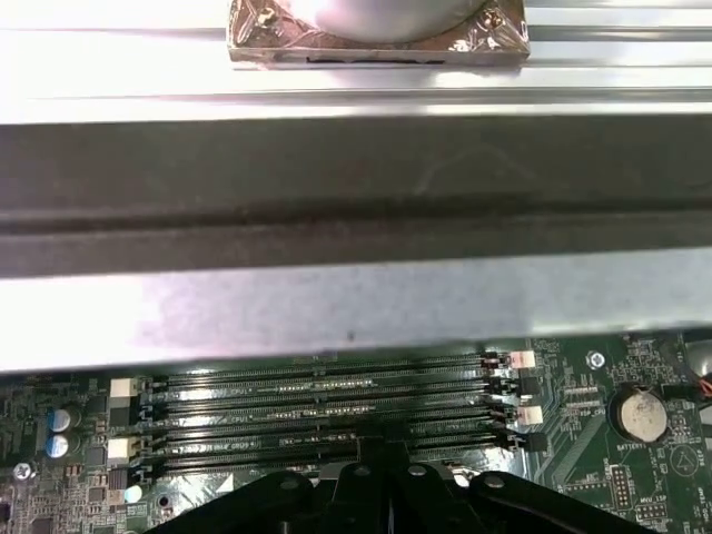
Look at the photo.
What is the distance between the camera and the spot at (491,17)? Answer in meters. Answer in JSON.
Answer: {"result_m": 0.238}
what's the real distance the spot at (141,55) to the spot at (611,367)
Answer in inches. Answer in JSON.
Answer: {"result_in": 10.7}
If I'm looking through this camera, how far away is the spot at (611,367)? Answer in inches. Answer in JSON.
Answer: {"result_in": 7.5}
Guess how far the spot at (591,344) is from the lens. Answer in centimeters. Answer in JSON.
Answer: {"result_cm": 19.1}
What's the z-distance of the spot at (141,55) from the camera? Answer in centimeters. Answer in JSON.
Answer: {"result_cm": 22.3}
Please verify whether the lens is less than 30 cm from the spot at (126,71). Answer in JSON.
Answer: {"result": true}
